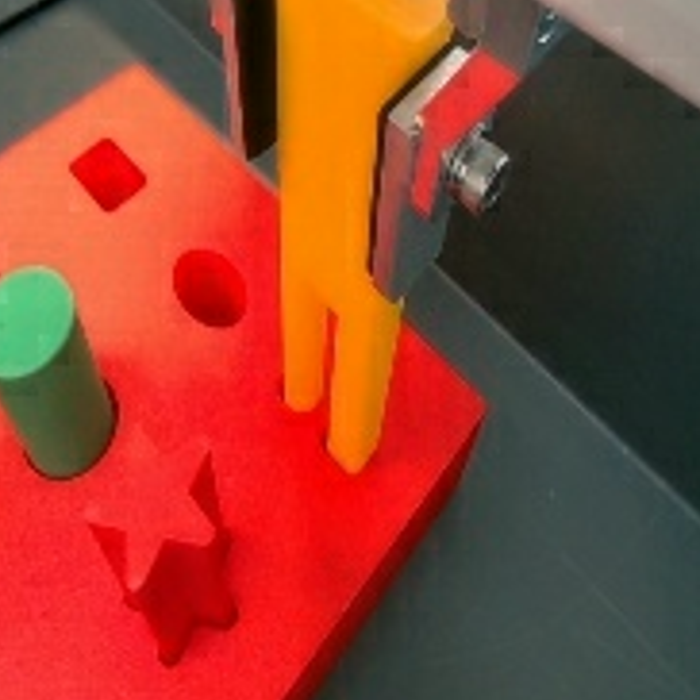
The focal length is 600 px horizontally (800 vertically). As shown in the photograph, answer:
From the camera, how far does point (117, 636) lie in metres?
0.190

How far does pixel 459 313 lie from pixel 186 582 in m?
0.192

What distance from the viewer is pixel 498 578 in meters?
0.261

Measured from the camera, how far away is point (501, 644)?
0.250 meters

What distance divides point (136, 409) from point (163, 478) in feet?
0.240

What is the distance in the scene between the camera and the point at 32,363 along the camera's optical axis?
172mm

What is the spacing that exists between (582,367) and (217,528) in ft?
0.620

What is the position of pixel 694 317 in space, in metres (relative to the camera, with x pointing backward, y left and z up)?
(-0.255, -0.140, 0.010)

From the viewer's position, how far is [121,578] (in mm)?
171

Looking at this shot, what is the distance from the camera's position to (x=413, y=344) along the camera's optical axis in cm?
24.8

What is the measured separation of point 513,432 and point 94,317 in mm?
193

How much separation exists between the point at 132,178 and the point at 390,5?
21.2 cm

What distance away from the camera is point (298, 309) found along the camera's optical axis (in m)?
0.191

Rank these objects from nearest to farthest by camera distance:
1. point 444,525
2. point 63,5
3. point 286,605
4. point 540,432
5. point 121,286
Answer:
point 286,605 < point 121,286 < point 444,525 < point 540,432 < point 63,5

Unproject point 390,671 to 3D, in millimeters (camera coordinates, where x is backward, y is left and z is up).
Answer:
(-242, -15, -94)

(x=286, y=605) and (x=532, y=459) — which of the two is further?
(x=532, y=459)

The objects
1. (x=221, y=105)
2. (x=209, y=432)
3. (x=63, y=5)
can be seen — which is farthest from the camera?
(x=63, y=5)

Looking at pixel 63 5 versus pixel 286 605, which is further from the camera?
pixel 63 5

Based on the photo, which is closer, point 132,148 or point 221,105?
point 132,148

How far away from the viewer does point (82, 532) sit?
20.3cm

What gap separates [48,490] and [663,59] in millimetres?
210

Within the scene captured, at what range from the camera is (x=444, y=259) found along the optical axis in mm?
326

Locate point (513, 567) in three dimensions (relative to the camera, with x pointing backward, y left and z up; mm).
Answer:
(-264, -69, -69)
